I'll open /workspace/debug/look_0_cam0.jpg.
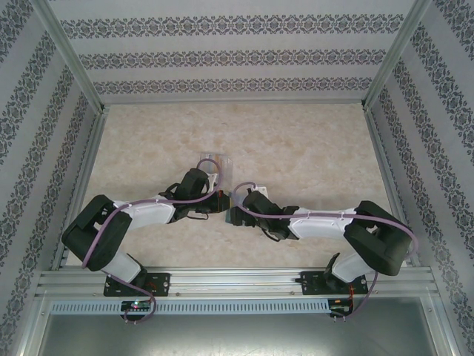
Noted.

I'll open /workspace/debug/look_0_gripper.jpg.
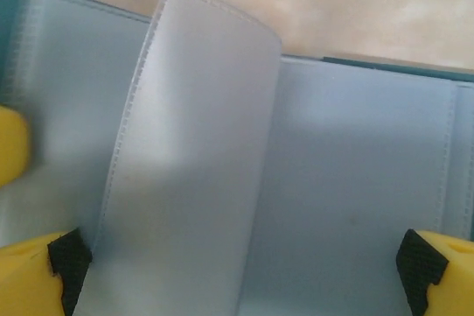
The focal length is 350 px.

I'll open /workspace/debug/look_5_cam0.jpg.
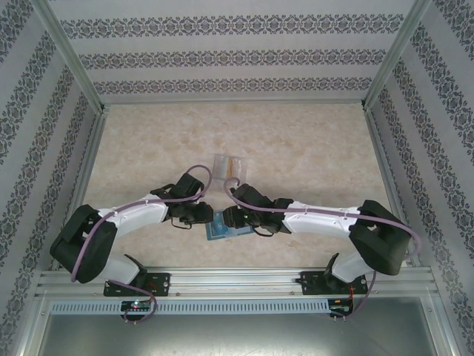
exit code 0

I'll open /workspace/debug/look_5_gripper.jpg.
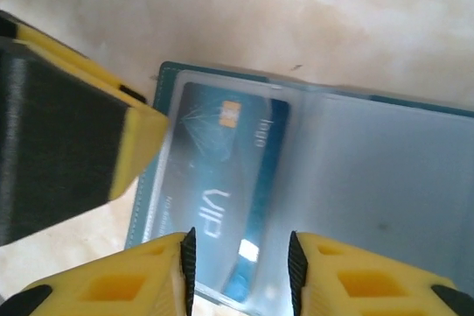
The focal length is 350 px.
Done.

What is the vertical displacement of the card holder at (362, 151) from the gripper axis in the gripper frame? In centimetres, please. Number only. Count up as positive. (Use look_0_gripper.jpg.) +1.7
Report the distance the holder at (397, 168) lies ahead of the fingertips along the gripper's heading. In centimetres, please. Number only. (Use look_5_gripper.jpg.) 3.4
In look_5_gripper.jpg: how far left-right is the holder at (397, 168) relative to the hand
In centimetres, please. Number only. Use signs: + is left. -5.6
